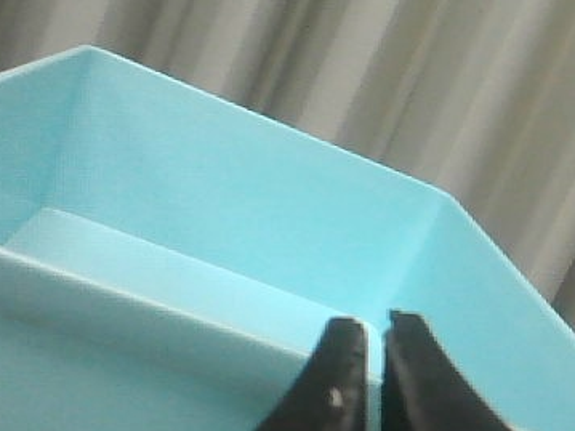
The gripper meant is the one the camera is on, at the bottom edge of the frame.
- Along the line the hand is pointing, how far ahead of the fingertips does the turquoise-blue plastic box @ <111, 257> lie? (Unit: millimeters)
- 302 millimeters
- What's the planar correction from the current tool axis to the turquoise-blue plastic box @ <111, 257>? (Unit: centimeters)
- left 14.1 centimeters; down 11.9 centimeters
